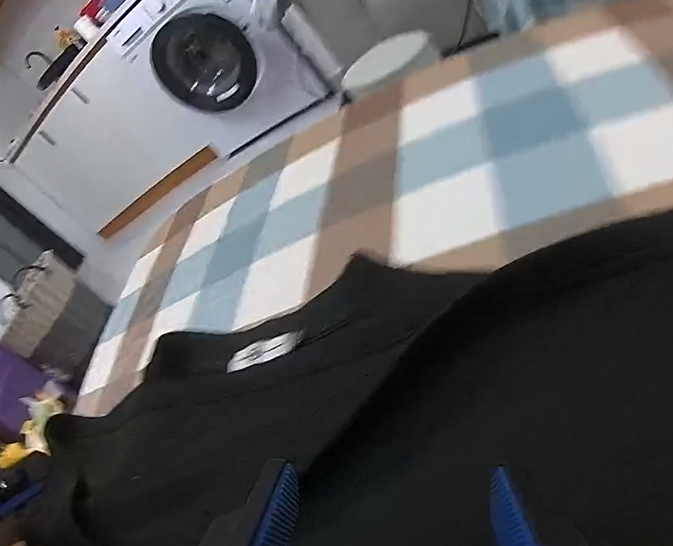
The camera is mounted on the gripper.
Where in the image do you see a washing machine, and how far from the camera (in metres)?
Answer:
[207, 58], 2.04 m
